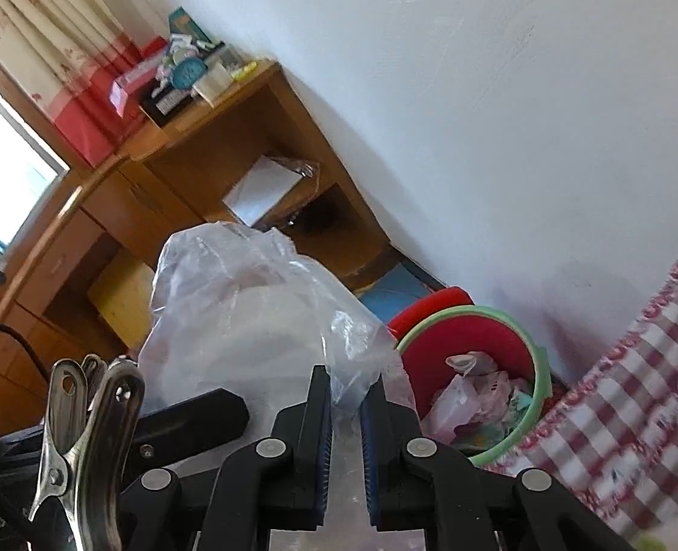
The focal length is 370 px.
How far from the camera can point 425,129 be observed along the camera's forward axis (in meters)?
0.482

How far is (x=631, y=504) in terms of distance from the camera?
12.0cm

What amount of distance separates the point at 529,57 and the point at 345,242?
1105mm

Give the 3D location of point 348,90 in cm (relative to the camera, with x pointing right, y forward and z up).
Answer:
(1.5, 58.0, 31.5)

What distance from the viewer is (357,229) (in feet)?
4.340

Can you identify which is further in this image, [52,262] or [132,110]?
[52,262]

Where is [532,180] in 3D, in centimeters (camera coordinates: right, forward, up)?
(21.4, 36.3, 10.6)

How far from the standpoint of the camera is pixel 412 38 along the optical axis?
13.38 inches

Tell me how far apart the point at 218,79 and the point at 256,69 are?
9.5 centimetres

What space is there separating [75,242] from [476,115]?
166.0 centimetres

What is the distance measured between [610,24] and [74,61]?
1.847 m

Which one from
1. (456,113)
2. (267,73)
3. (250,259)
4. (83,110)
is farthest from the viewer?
(83,110)

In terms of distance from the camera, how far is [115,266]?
1.807 m

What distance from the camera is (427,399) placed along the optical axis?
0.629m

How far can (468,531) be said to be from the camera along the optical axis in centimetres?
5.1

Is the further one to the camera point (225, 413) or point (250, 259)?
point (250, 259)

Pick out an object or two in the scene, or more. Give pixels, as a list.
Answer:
- clear plastic bag (252, 322)

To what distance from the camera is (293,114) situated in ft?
2.742
